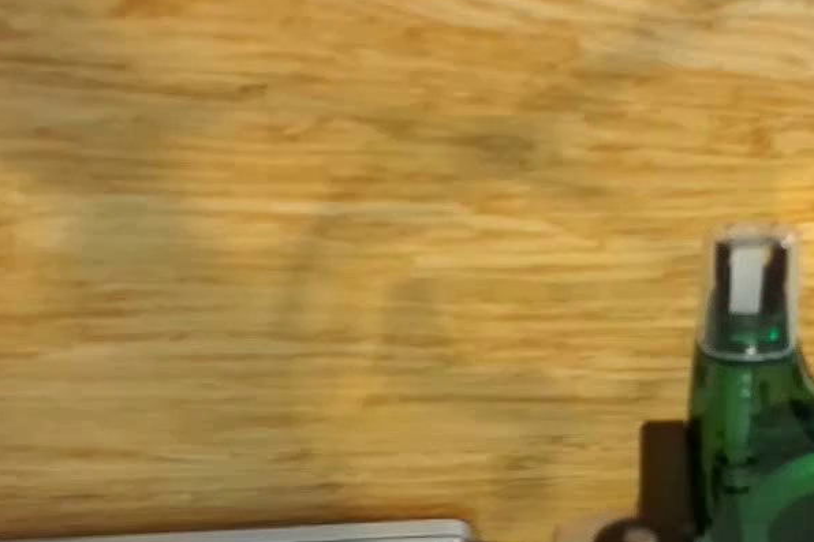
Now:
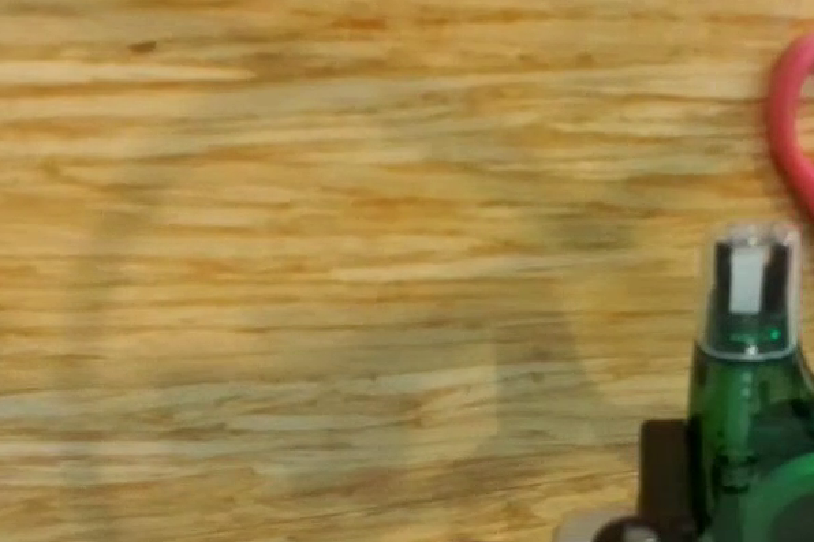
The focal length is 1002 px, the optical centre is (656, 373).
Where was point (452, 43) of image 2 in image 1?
out of view
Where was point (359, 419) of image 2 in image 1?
[669, 12]
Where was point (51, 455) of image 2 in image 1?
out of view
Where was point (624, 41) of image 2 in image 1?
out of view
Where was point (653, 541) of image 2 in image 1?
on the gripper
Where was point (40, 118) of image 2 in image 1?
out of view
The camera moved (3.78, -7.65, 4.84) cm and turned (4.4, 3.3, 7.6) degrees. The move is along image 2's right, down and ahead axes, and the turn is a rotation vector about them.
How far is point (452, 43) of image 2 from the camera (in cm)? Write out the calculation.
Match in image 1: out of view, so can't triangulate
Depth ≈ 16.4 cm
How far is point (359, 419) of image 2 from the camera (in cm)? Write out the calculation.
Match in image 1: (669, 12)
Lens distortion: small
With the camera's turn undone = (669, 12) rotated by (-4.4, -3.3, -7.6) degrees = (570, 101)
Disparity in y = 101 - 419 = -318 px
Pixels from centre = 101 - 373 = -272 px
Depth = (focal length * move down - pixels from centre * move ahead) / disparity = (1002 * (-7.65) - (-272) * 4.84) / (-318) = (-7665.3 - (-1316.48)) / (-318) = -6348.82 / (-318) = 20.0 cm
